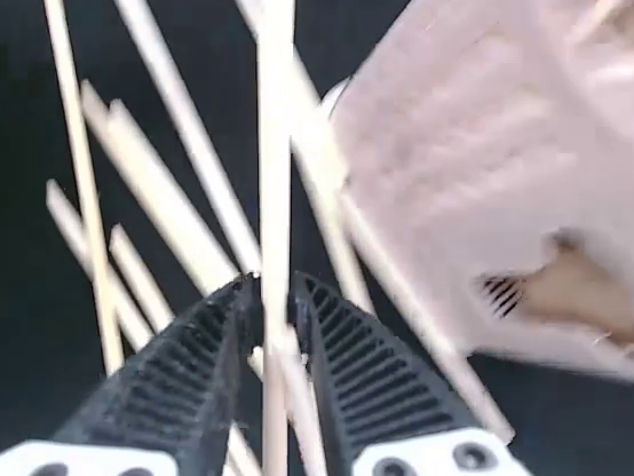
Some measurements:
### What's the range from the camera to the surface at (171, 111)? Don't use digits.
Twenty-four centimetres

### What's the length of the vector from the surface at (211, 7) to the surface at (61, 356)? Don't use digits.
Seventeen centimetres

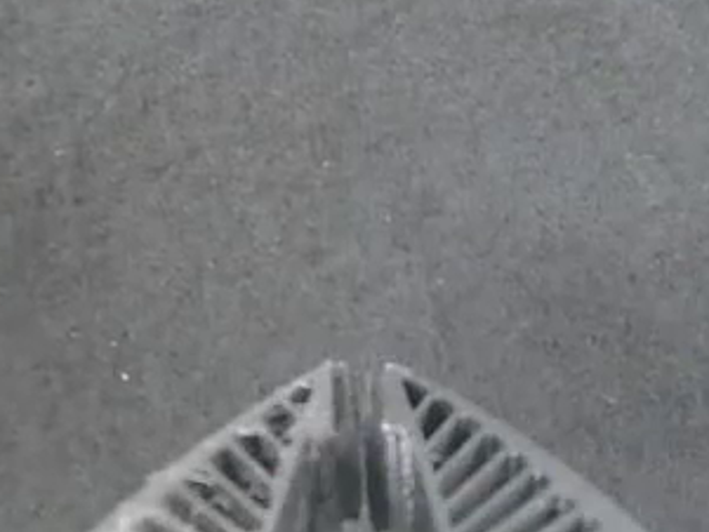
### What's the range from the camera to the surface at (250, 354)? Don't use digits.
Nineteen centimetres

### What's the length of the vector from the surface at (639, 88) to the surface at (488, 488)? Don't use digits.
Twelve centimetres

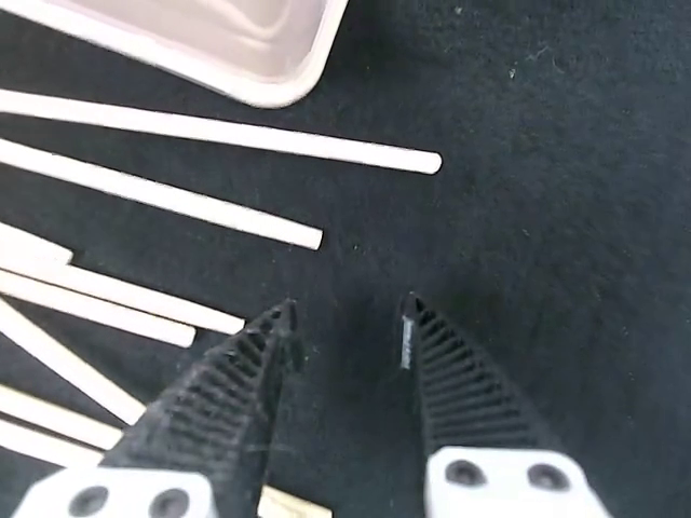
### What's the range from the camera to the surface at (645, 253)? Don't use digits.
Eighteen centimetres

### What's the length of the vector from the surface at (640, 187) to the surface at (35, 294)? Don't use digits.
Twenty centimetres

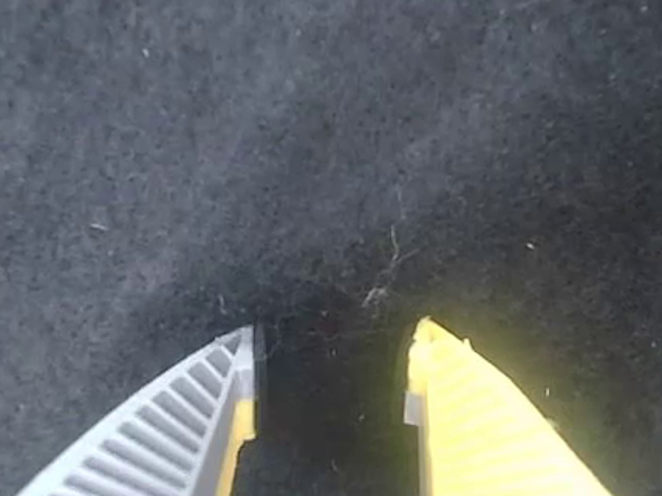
### What's the range from the camera to the surface at (617, 255)? Don't use digits.
Ten centimetres

### What's the length of the vector from the surface at (133, 388) to the surface at (617, 255)? Don't use digits.
Seven centimetres

